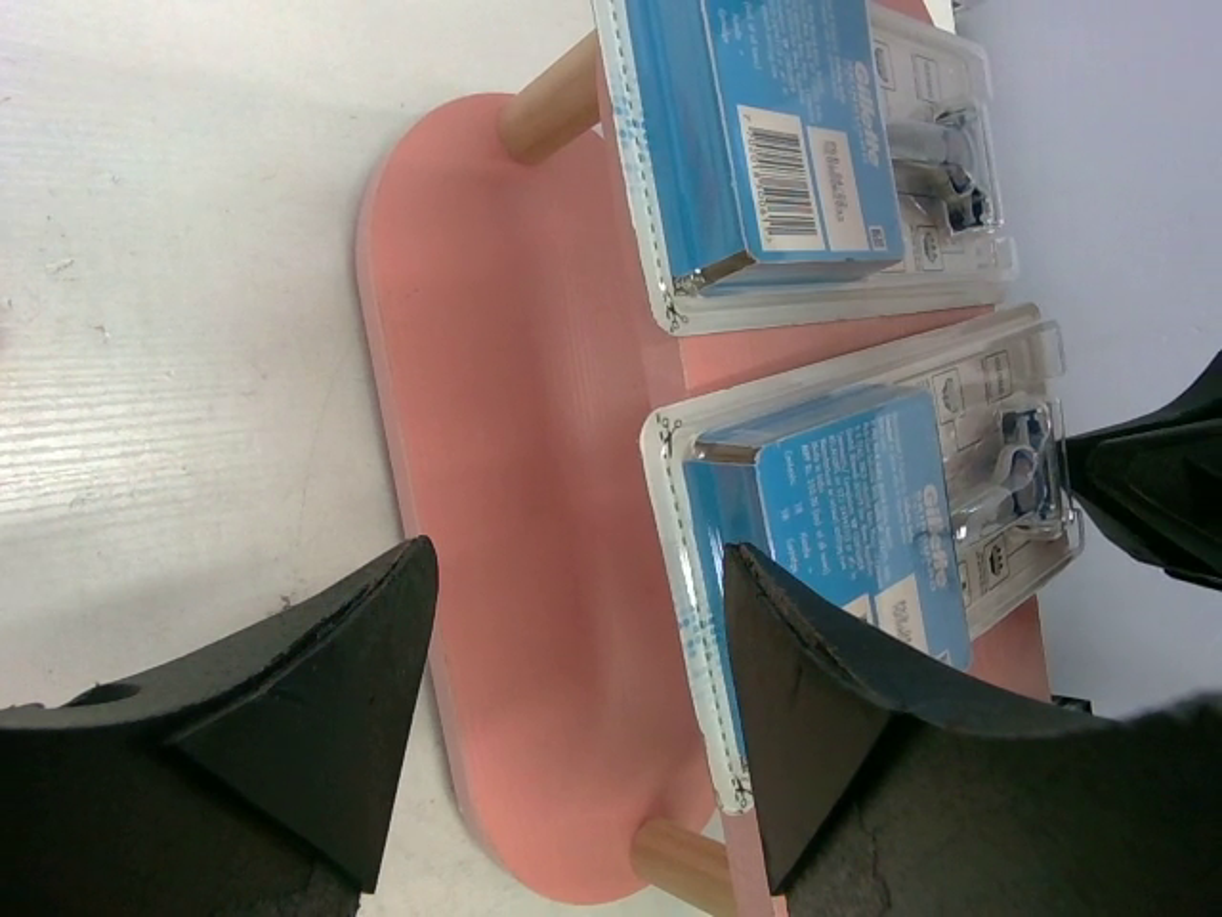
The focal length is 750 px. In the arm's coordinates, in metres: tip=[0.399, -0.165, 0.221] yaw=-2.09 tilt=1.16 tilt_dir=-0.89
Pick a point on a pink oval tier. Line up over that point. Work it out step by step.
Pink oval tier: at (516, 383)
Going straight down, the gripper lands at: (287, 560)
Error right in the picture ≈ 0.089 m
Error up in the picture ≈ 0.083 m
Picture right, in the arm's axes = (cos(yaw), sin(yaw)) = (cos(-2.09), sin(-2.09)) = (-0.496, -0.868)
Picture up, in the arm's axes = (-sin(yaw), cos(yaw)) = (0.868, -0.496)
Move = error right × picture right + error up × picture up = 0.089 × (-0.496, -0.868) + 0.083 × (0.868, -0.496) = (0.028, -0.118) m
New position = tip + move = (0.399, -0.165) + (0.028, -0.118) = (0.427, -0.283) m
Length of the move = √(0.028² + (-0.118)²) = 0.121 m
Lined up to begin with (within 0.02 m)? 0.121 ≥ 0.02, so no
